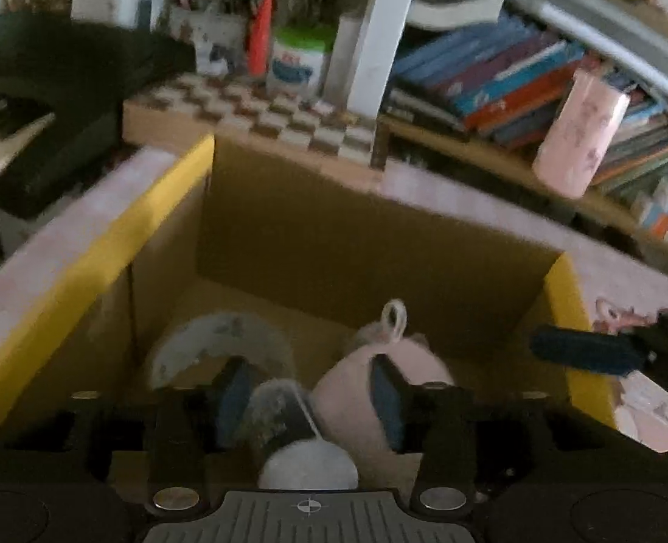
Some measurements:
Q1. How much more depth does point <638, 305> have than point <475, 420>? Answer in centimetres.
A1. 38.9

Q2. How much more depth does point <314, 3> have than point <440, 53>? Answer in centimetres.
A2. 8.7

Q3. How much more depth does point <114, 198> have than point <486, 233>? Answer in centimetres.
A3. 11.2

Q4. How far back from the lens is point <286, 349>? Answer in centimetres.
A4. 24.8

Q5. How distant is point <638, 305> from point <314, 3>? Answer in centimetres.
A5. 65.7

